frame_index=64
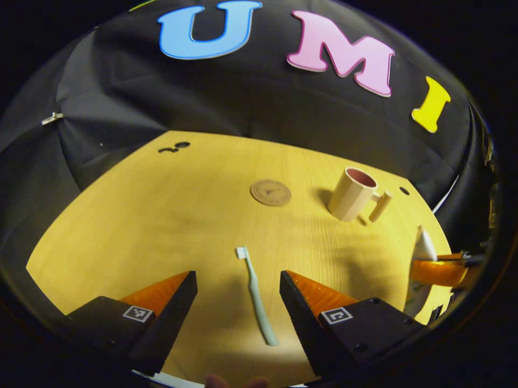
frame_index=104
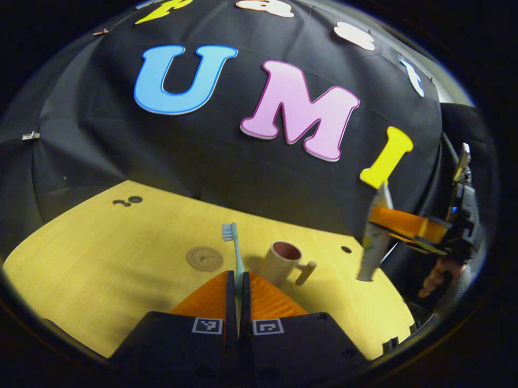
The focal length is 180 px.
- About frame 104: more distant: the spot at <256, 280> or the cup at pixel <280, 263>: cup at pixel <280, 263>
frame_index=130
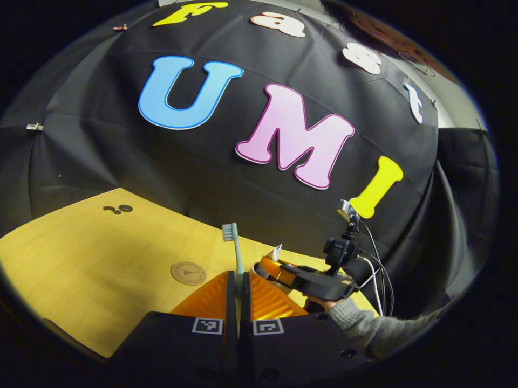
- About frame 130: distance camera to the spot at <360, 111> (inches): 20.1
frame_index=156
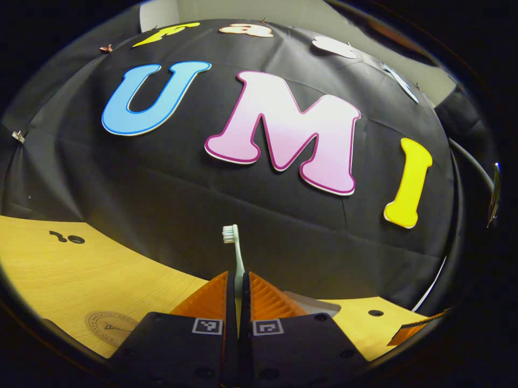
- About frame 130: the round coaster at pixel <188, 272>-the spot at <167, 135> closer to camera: round coaster at pixel <188, 272>
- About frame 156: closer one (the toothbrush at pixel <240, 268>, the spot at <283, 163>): toothbrush at pixel <240, 268>
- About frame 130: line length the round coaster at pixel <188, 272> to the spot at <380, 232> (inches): 34.3
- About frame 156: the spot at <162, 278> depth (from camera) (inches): 12.3
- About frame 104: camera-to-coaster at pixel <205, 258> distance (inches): 15.1
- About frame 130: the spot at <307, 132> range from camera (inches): 20.4
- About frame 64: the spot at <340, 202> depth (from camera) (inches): 13.2
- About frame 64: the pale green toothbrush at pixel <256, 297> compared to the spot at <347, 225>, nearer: pale green toothbrush at pixel <256, 297>
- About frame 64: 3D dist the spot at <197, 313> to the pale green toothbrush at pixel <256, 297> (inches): 3.3
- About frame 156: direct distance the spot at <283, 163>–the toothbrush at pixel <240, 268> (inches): 10.8
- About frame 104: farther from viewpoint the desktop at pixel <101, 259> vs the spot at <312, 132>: spot at <312, 132>
